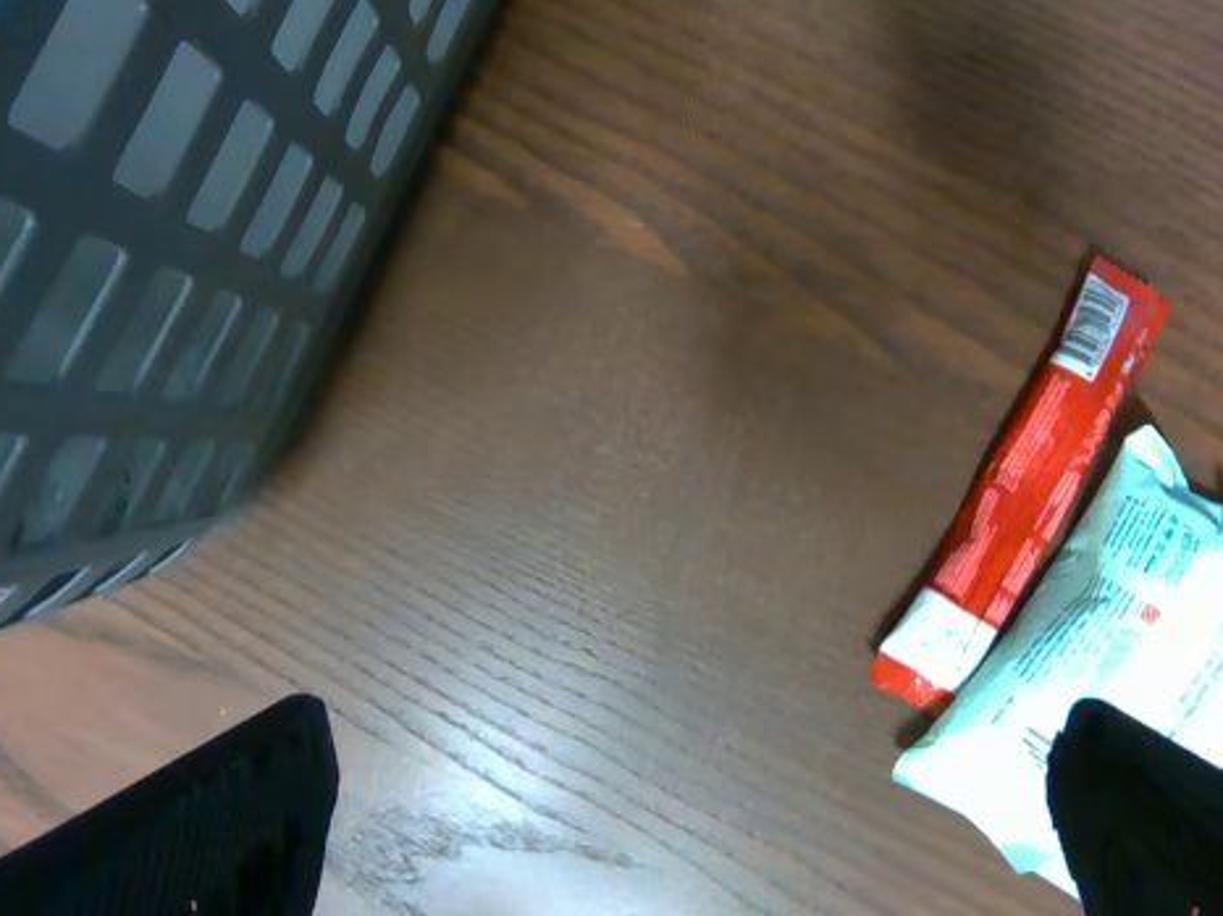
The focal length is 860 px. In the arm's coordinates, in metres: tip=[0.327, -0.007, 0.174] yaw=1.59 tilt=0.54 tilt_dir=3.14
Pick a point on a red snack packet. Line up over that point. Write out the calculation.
Red snack packet: pixel (1014, 510)
Where the gripper would land: (675, 593)
Error right in the picture ≈ 0.107 m
Error up in the picture ≈ 0.027 m
Picture right, in the arm's axes = (cos(yaw), sin(yaw)) = (cos(1.59), sin(1.59)) = (-0.019, 1.000)
Picture up, in the arm's axes = (-sin(yaw), cos(yaw)) = (-1.000, -0.019)
Move = error right × picture right + error up × picture up = 0.107 × (-0.019, 1.000) + 0.027 × (-1.000, -0.019) = (-0.029, 0.106) m
Target = tip + move = (0.327, -0.007) + (-0.029, 0.106) = (0.298, 0.099) m
Distance to move = √((-0.029)² + 0.106²) = 0.110 m
Lined up before the move (within 0.02 m)? 0.110 ≥ 0.02, so no
